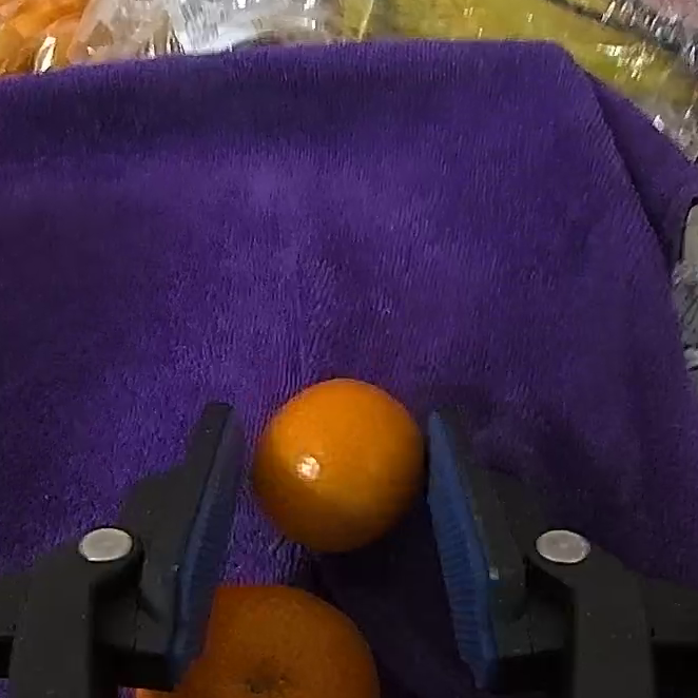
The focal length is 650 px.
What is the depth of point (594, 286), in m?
0.135
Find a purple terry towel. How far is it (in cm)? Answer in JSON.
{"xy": [216, 217], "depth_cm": 18.9}
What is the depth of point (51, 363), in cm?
16.4
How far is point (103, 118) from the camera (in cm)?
19.9
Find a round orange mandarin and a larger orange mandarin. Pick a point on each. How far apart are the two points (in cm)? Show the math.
Round orange mandarin: pixel (340, 465), depth ≈ 10.3 cm
Larger orange mandarin: pixel (264, 692), depth ≈ 8.5 cm
Gap across the image ≈ 3.6 cm
Depth gap = 10.3 - 8.5 = 1.8 cm
Distance = √(gap across the image² + depth gap²) = √(3.6² + 1.8²) = 4.0 cm
